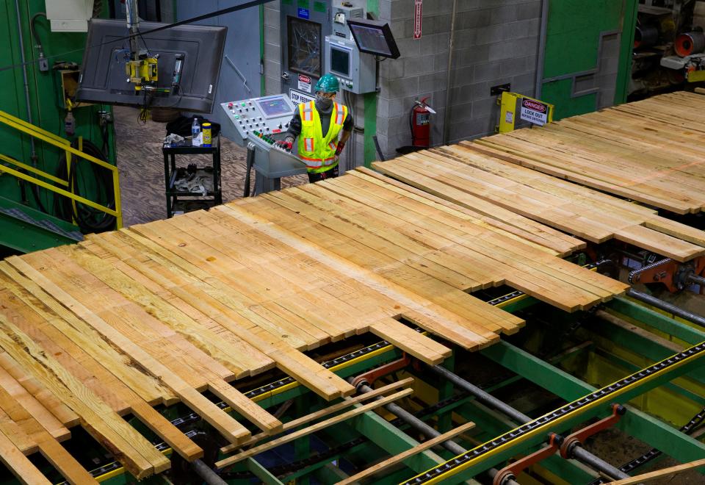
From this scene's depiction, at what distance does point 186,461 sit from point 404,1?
22.9 feet

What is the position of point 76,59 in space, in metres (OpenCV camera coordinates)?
(-2.94, -1.95, 9.87)

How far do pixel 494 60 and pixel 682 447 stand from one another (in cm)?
741

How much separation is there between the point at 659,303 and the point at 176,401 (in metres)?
3.29

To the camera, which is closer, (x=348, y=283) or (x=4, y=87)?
(x=348, y=283)

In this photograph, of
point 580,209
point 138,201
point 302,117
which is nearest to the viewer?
point 580,209

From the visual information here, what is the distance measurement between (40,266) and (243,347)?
1.86 m

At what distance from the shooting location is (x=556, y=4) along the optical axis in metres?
12.0

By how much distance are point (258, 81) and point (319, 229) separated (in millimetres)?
6767

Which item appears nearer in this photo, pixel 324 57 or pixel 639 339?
pixel 639 339

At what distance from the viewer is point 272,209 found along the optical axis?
7359 millimetres

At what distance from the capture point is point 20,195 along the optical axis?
9969 mm

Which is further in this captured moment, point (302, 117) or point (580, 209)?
point (302, 117)

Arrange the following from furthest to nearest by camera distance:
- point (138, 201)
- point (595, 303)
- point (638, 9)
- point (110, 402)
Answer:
point (638, 9) → point (138, 201) → point (595, 303) → point (110, 402)

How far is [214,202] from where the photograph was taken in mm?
9930

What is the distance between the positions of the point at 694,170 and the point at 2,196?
22.2ft

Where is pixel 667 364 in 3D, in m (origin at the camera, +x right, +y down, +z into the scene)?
(1.87, 0.73, 5.49)

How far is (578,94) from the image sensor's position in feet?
42.0

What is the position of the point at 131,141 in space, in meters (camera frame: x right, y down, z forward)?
(-3.39, -1.54, 14.16)

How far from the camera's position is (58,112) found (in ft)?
32.4

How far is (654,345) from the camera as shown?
608 centimetres

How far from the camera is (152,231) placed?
22.7 feet

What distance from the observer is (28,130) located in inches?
372
